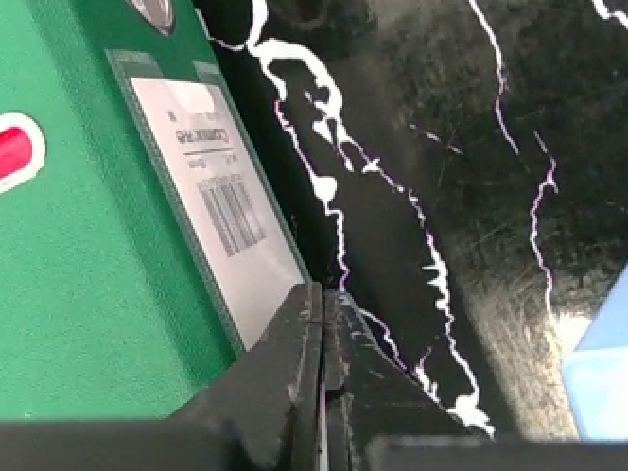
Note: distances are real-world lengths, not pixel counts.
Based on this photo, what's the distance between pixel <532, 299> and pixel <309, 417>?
around 10.8 centimeters
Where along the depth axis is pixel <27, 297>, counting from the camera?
around 14.4 centimeters
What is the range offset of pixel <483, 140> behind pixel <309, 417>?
around 8.9 centimeters
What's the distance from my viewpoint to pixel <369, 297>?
around 19.8 centimeters
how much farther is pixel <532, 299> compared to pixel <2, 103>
around 3.8 centimeters
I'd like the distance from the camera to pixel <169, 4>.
around 17.4 centimeters
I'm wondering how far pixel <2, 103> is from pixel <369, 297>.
around 10.3 centimeters
